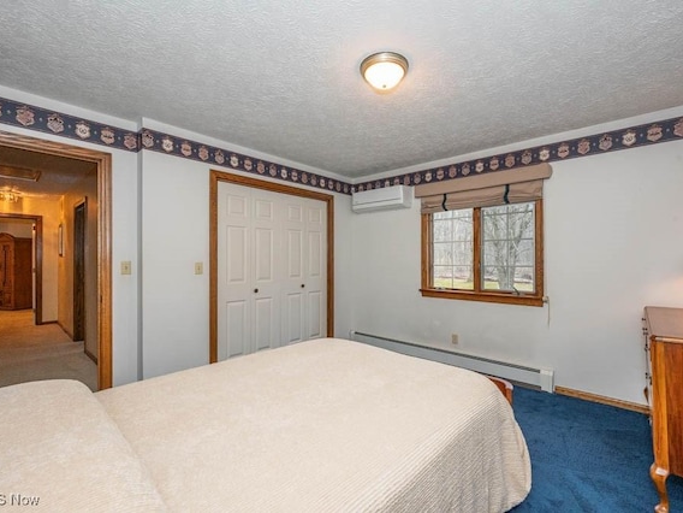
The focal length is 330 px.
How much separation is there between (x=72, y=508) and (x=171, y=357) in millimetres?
2319

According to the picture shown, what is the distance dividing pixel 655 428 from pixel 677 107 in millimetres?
2231

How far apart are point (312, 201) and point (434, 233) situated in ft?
4.94

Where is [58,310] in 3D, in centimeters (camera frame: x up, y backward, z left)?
(-95, -611, 501)

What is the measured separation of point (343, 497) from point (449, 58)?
201 cm

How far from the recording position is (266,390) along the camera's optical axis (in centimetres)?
146

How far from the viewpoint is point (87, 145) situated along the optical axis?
2.55 meters

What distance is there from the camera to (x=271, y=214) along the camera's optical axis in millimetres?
3625

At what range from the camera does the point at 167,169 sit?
9.19ft

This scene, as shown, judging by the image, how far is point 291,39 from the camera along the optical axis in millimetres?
1650

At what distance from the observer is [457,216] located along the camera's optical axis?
11.6ft

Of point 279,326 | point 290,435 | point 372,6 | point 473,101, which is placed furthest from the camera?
point 279,326

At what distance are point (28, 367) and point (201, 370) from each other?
3.27 meters

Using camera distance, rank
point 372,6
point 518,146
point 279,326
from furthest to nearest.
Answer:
point 279,326
point 518,146
point 372,6

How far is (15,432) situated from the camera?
99 cm

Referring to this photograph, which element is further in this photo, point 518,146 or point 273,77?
point 518,146

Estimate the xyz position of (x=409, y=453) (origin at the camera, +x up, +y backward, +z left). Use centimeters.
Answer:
(-59, -97, -21)

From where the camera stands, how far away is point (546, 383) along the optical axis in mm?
2810

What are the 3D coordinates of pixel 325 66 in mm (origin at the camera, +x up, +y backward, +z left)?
(1075, -1872, 86)

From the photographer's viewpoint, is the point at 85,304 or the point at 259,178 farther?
the point at 85,304

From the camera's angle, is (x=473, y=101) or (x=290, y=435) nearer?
(x=290, y=435)

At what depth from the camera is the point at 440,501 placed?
977 millimetres

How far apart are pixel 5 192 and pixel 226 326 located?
15.8 feet
